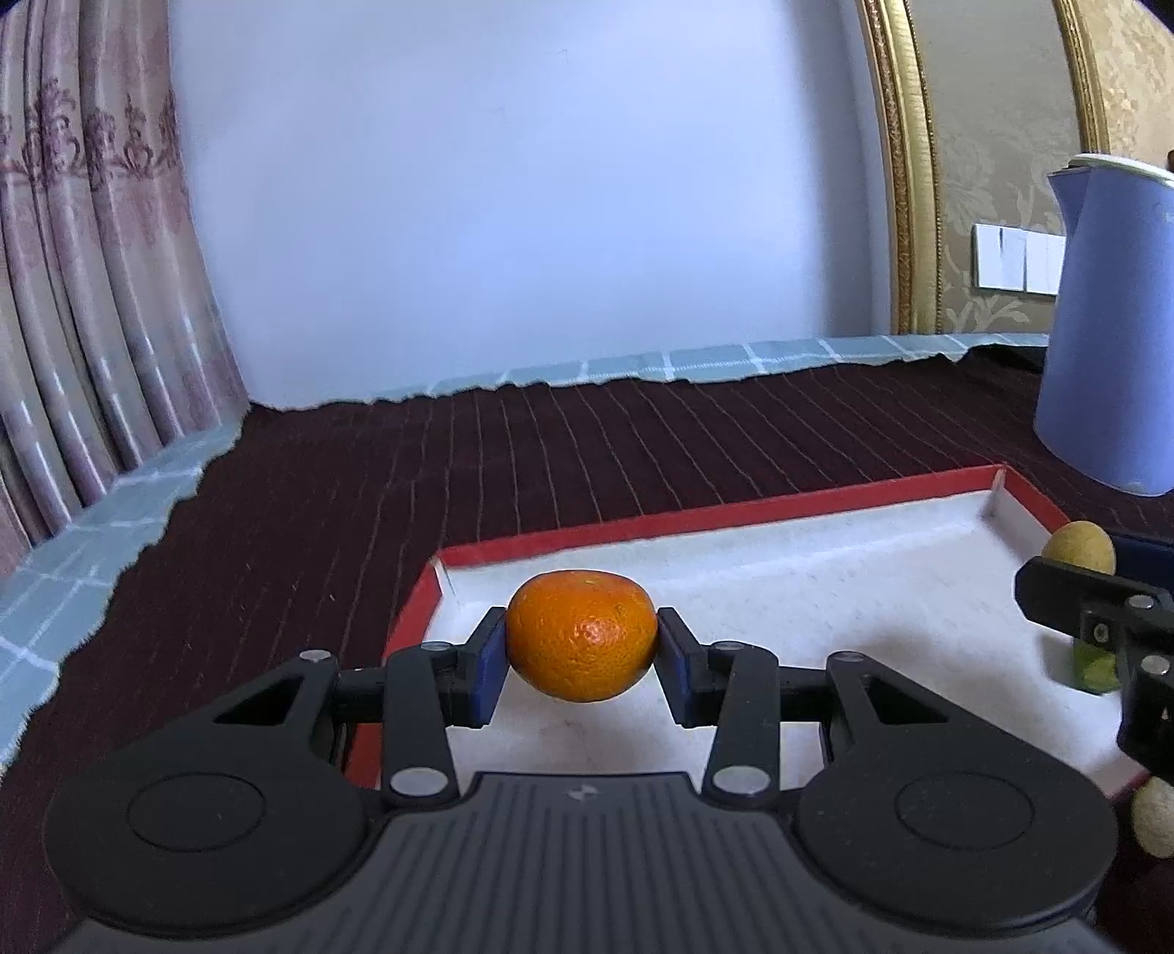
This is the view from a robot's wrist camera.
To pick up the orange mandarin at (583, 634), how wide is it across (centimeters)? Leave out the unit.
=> 3.7
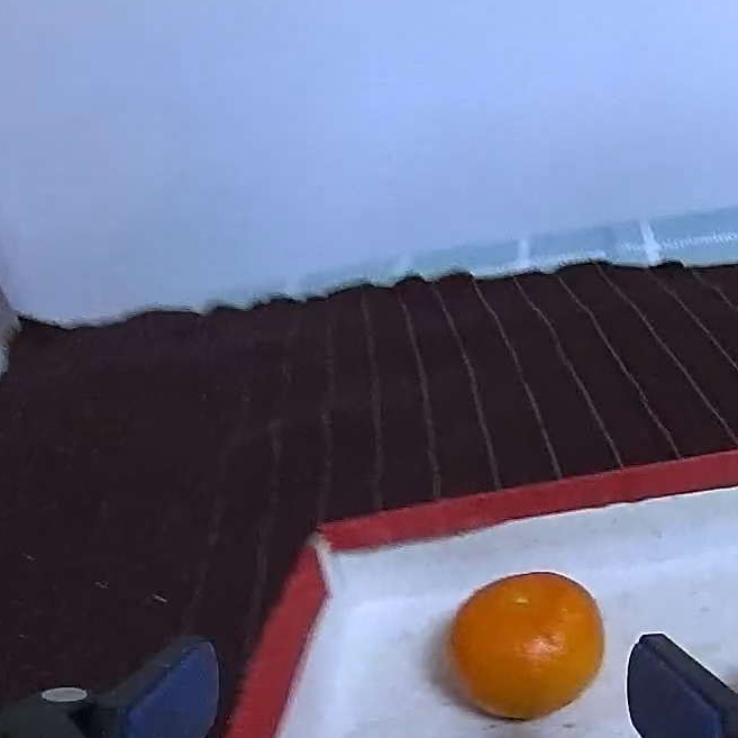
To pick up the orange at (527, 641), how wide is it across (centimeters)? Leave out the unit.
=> 4.4
